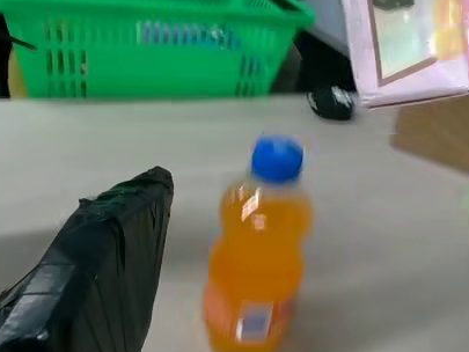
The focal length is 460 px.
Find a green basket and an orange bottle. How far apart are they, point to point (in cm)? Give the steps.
Green basket: at (93, 53), depth ≈ 55.8 cm
Orange bottle: at (255, 271), depth ≈ 25.8 cm
Difference across the image ≈ 28.5 cm
Depth difference = 55.8 − 25.8 = 30.0 cm
Distance = √(difference across the image² + depth difference²) = √(28.5² + 30.0²) = 41.4 cm
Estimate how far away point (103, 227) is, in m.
0.071
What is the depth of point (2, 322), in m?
0.058
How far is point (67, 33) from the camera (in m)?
0.531
